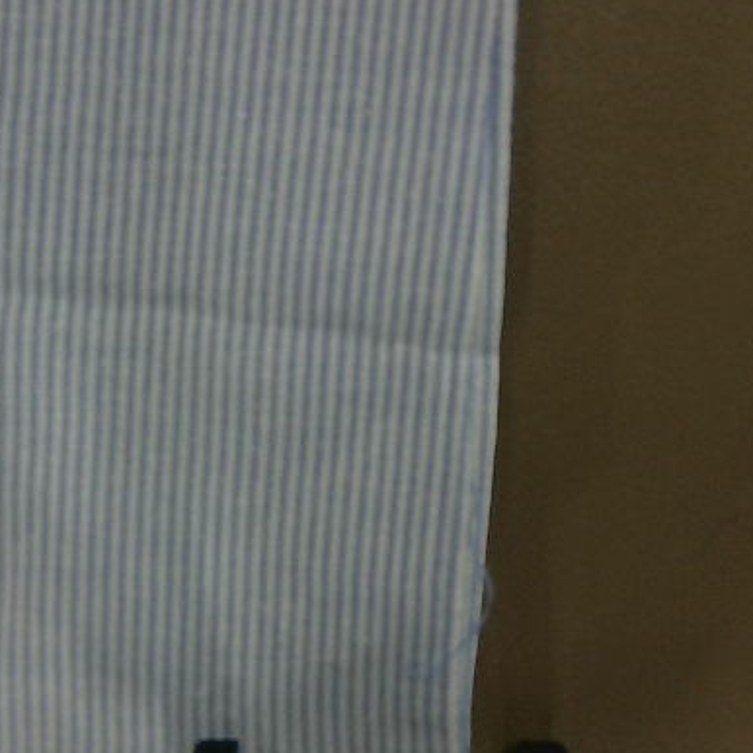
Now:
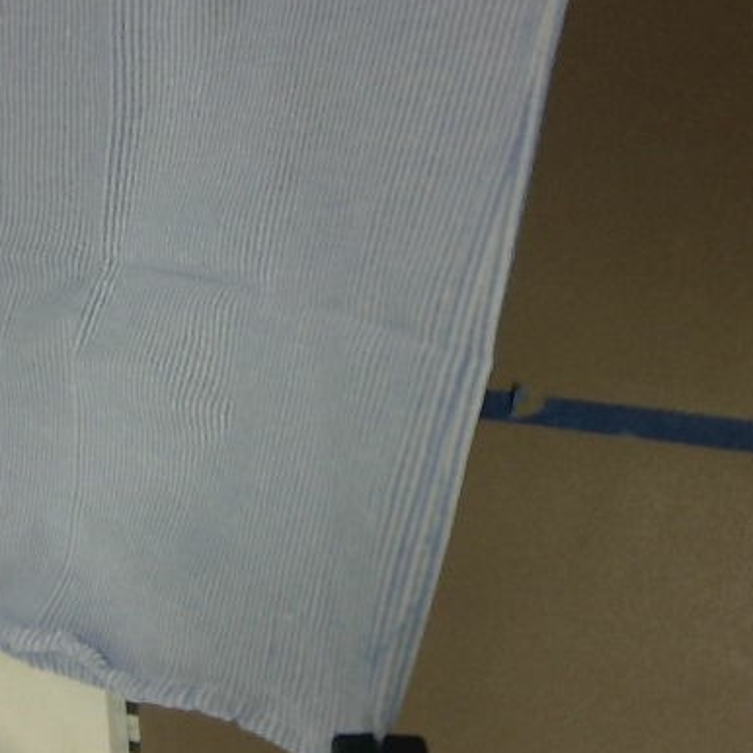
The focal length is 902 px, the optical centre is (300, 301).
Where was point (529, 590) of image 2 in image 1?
out of view
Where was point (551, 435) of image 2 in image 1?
out of view
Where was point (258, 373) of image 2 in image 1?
out of view
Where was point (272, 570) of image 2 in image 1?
out of view
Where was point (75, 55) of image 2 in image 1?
out of view
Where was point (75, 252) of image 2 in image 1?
out of view
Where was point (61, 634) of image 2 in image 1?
out of view
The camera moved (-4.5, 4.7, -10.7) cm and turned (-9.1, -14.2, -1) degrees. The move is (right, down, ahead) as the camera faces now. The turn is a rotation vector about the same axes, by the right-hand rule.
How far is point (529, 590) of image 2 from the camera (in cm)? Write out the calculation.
Same point in image 1: out of view, so can't triangulate
Estimated depth: about 30.2 cm
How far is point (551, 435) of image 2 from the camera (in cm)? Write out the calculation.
Same point in image 1: out of view, so can't triangulate
Estimated depth: about 28.4 cm
